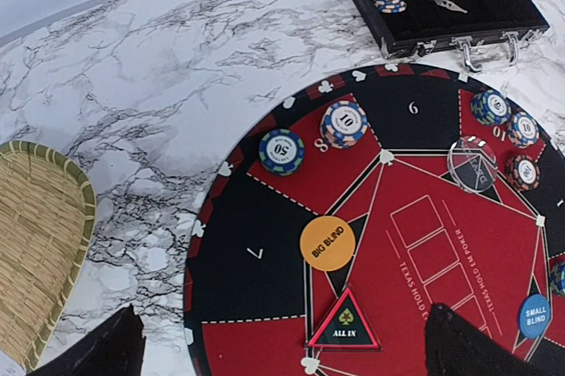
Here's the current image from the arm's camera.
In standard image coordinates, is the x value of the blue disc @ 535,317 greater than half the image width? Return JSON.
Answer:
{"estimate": "yes"}
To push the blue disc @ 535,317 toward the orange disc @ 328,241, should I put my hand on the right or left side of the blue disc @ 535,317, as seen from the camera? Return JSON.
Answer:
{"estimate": "right"}
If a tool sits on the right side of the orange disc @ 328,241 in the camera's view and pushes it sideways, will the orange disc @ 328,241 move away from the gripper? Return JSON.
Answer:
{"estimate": "no"}
